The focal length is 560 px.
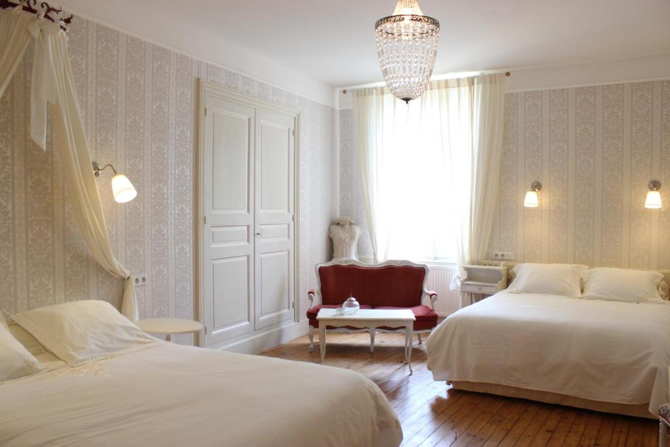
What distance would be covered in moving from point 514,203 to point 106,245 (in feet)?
13.7

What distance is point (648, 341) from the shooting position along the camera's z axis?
3695 millimetres

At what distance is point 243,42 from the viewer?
5.14m

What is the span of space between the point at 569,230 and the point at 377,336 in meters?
2.32

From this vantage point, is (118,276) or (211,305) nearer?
(118,276)

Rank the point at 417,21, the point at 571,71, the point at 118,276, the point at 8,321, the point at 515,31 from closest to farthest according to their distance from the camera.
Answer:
the point at 417,21, the point at 8,321, the point at 118,276, the point at 515,31, the point at 571,71

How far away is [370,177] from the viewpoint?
22.1 feet

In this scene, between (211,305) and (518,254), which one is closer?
(211,305)

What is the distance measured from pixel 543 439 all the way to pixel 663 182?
10.5 feet

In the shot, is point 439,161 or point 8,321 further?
point 439,161

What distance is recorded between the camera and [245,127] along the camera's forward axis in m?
5.36

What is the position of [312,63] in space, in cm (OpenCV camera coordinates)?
(-23, -167, 583)

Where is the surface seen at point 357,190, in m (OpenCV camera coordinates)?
(0.28, -0.40, 6.92)

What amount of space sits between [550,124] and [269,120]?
9.61 ft

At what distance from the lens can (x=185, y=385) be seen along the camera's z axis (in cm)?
265

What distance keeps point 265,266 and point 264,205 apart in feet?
2.01

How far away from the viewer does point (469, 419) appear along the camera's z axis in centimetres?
381

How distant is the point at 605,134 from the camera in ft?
18.5

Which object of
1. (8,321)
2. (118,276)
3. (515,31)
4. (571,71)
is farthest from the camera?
(571,71)

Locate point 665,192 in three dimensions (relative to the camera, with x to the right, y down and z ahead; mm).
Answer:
(3173, -302, 5387)

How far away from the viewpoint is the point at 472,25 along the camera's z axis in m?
4.61

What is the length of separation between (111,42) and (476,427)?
12.0 feet

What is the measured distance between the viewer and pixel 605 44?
5098 mm
